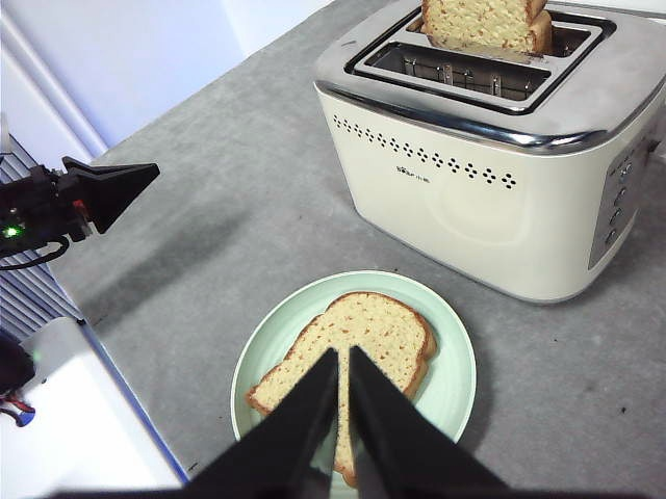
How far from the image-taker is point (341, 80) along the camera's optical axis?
1.216 ft

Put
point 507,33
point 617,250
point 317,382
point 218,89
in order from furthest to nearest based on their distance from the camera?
1. point 218,89
2. point 617,250
3. point 507,33
4. point 317,382

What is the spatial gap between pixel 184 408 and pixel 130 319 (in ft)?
0.47

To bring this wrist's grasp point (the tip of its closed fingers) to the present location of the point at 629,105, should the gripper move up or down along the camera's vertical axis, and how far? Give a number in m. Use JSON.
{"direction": "up", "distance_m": 0.112}

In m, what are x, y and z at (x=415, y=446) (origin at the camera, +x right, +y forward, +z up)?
(0.012, 0.075, -0.032)

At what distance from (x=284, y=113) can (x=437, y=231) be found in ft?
1.31

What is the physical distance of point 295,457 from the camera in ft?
0.24

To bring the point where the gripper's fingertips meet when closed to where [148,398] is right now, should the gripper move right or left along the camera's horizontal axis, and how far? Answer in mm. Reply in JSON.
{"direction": "left", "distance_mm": 182}

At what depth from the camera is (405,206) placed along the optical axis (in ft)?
1.35

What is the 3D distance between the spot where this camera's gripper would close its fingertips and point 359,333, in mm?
283

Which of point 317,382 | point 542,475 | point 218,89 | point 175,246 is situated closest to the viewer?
point 317,382

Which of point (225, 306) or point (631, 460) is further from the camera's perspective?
point (225, 306)

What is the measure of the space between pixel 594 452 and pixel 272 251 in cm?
35.3

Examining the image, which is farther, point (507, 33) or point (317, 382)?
point (507, 33)

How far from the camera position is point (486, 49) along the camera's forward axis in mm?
354

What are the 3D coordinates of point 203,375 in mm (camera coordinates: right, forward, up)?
(-130, 443, -121)

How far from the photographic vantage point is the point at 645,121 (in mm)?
287

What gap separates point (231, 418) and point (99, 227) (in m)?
0.22

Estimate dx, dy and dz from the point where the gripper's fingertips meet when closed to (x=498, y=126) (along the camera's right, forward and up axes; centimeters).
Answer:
(9.4, 16.2, 10.3)

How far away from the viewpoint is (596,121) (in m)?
0.27

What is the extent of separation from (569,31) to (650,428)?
0.919 feet

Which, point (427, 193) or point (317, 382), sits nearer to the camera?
point (317, 382)

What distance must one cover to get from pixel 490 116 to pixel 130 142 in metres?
0.66

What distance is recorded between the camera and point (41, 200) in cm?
40.6

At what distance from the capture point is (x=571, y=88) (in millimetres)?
288

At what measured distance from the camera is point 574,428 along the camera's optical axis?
0.33 meters

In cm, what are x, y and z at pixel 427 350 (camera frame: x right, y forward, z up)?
(6.8, 37.5, -8.2)
